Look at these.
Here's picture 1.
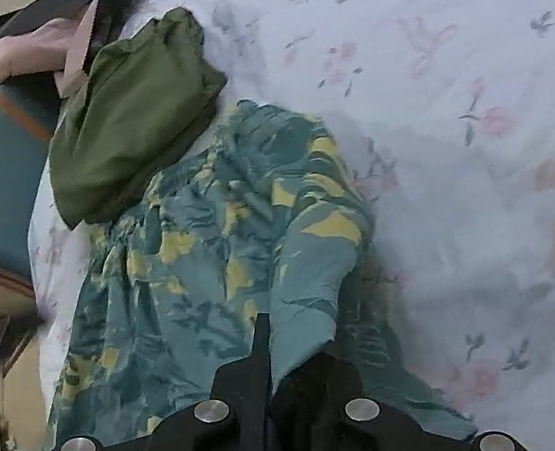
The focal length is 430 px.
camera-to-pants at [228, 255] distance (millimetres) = 341
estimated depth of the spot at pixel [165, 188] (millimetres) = 438
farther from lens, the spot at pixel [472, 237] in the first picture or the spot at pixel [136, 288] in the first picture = spot at pixel [136, 288] in the first picture
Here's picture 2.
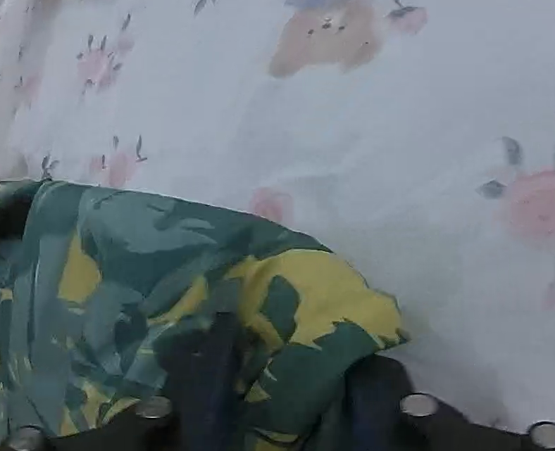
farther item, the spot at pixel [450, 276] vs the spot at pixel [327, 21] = spot at pixel [327, 21]
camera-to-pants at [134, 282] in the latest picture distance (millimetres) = 121
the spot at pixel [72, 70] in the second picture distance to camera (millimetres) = 240
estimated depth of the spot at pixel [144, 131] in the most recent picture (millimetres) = 189
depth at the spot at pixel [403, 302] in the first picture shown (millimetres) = 234
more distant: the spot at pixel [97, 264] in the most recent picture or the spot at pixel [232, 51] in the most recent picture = spot at pixel [232, 51] in the most recent picture
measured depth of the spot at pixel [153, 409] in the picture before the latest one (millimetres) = 321
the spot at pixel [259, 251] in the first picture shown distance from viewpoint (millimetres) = 312
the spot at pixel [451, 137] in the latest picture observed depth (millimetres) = 116
